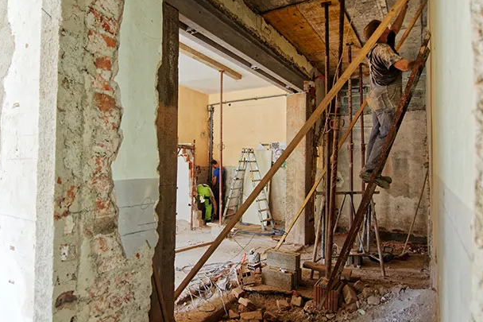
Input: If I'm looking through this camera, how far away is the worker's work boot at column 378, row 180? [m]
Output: Approximately 2.840 m
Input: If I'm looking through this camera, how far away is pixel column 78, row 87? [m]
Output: Approximately 1.429 m
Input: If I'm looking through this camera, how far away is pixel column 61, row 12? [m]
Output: Approximately 1.371 m
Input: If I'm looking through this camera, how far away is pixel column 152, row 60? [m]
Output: Approximately 1.703 m
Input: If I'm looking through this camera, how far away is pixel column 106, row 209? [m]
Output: Approximately 1.515 m
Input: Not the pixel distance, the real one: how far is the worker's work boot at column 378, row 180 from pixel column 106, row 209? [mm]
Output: Approximately 2076 mm
